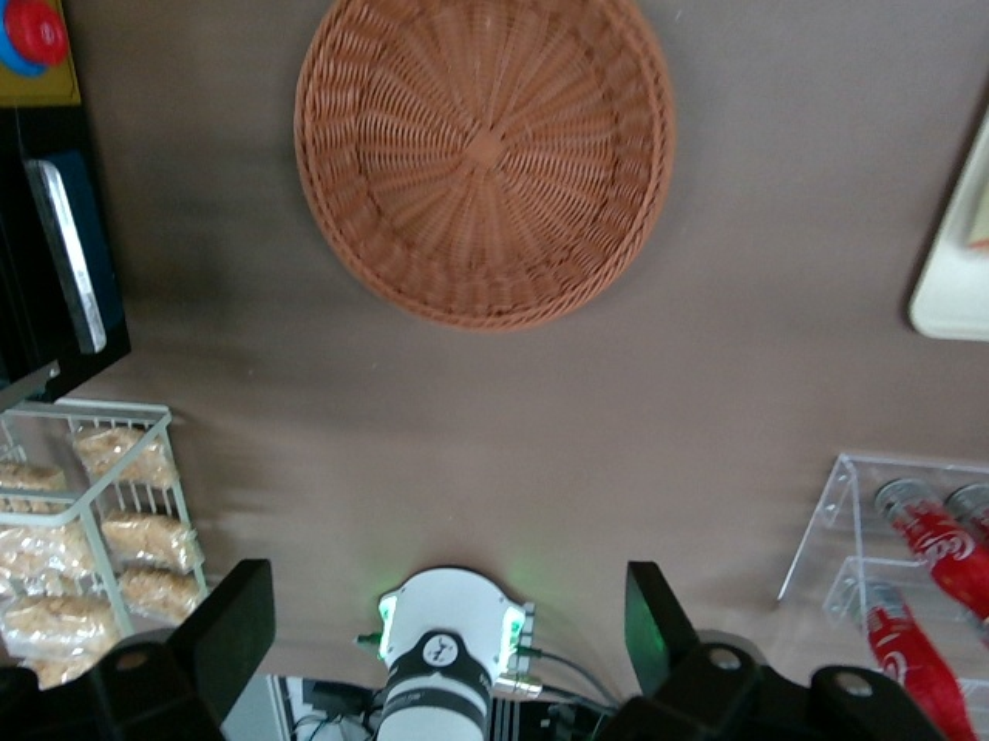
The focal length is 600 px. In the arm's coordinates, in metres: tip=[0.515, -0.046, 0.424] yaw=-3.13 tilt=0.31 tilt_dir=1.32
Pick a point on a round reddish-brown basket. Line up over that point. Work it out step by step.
Round reddish-brown basket: pixel (486, 139)
Where the gripper would land: (520, 228)
Error right in the image: about -0.029 m
Error up in the image: about 0.074 m
Image right, in the arm's axes = (cos(yaw), sin(yaw)) = (cos(-3.13), sin(-3.13)) = (-1.000, -0.012)
Image up, in the arm's axes = (-sin(yaw), cos(yaw)) = (0.012, -1.000)
Move = error right * image right + error up * image up = -0.029 * (-1.000, -0.012) + 0.074 * (0.012, -1.000) = (0.030, -0.074) m
Goal = tip + move = (0.515, -0.046) + (0.030, -0.074) = (0.545, -0.120) m
Distance to move = sqrt(0.030^2 + (-0.074)^2) = 0.080 m
Lined up to begin with (within 0.02 m)? 0.080 >= 0.02, so no
